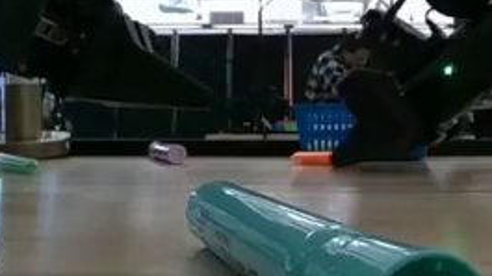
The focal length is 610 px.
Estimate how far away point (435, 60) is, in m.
0.479
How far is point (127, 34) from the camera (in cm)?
36.9
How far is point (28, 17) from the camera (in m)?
0.297
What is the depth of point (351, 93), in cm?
43.5
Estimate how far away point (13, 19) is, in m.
0.297
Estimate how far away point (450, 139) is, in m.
0.550
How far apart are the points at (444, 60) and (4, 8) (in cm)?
30.5
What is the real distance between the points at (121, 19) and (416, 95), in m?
0.231
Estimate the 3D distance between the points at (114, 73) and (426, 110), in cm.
23.5
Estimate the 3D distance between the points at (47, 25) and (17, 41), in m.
0.025
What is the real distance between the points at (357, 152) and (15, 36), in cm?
28.9
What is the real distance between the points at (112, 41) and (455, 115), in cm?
26.4
